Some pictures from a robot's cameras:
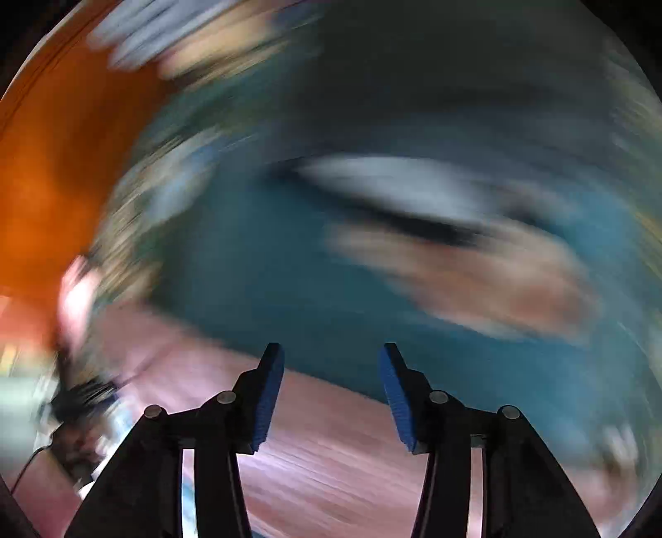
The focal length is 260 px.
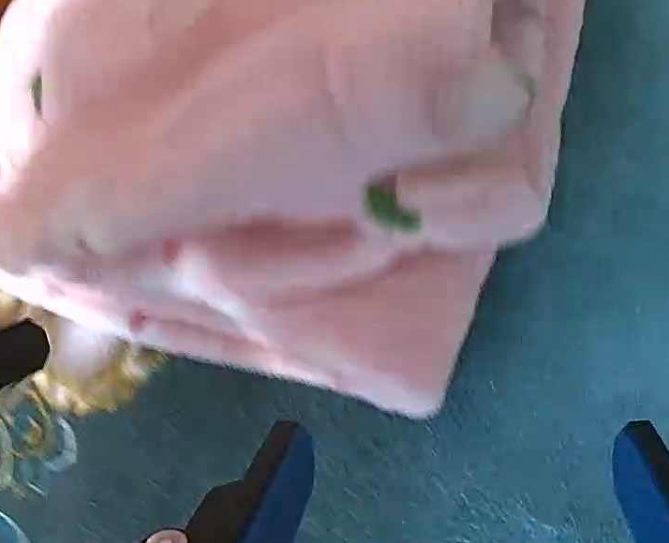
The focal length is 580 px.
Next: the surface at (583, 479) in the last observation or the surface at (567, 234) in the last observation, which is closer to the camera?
It's the surface at (583, 479) in the last observation.

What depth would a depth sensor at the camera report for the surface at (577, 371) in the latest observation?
About 14.3 centimeters from the camera.

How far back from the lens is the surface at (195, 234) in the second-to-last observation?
It's 27.2 centimeters away.

